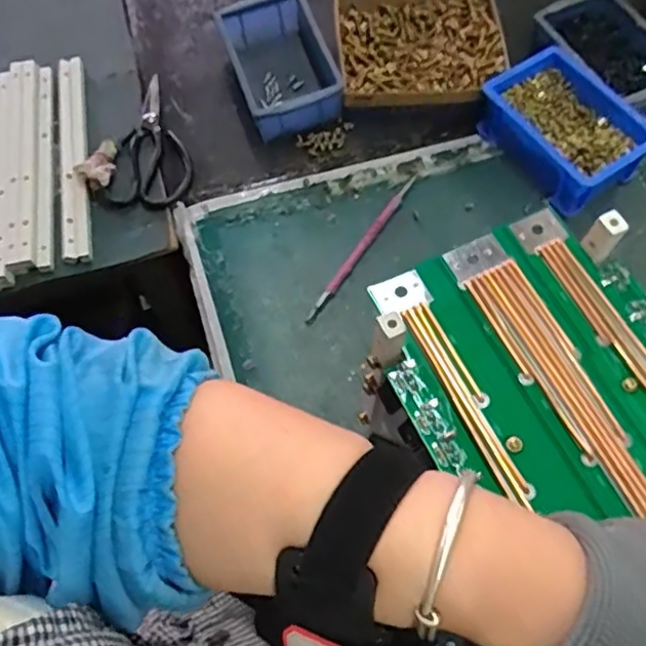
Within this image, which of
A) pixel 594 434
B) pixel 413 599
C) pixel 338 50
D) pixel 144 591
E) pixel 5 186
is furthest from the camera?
pixel 338 50

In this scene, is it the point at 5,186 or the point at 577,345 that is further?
the point at 5,186

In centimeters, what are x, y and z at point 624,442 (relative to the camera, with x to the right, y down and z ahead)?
(14.2, 5.6, 29.5)

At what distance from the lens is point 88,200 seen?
61.9 cm

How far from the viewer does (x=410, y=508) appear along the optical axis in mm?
209

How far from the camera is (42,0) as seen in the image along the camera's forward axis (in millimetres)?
806

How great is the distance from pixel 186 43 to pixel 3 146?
0.231m

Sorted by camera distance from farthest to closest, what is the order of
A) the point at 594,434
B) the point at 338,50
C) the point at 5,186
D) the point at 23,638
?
1. the point at 338,50
2. the point at 5,186
3. the point at 594,434
4. the point at 23,638

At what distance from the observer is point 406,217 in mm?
619

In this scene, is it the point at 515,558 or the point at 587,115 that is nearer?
the point at 515,558

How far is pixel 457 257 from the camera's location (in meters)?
0.339

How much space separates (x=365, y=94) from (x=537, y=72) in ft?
0.563

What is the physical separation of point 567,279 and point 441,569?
191 millimetres

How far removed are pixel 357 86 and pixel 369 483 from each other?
1.732ft

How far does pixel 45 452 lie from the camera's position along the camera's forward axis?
20.8 centimetres

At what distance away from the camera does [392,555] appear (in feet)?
0.664

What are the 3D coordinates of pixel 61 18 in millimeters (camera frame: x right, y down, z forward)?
(-331, -384, 816)

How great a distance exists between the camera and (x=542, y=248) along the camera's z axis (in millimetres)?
340

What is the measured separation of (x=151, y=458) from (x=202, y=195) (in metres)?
0.448

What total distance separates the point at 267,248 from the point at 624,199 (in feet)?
1.142

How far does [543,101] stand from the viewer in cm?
63.4

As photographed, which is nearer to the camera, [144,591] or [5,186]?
[144,591]

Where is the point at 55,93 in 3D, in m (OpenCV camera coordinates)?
(-0.281, -0.241, 0.676)
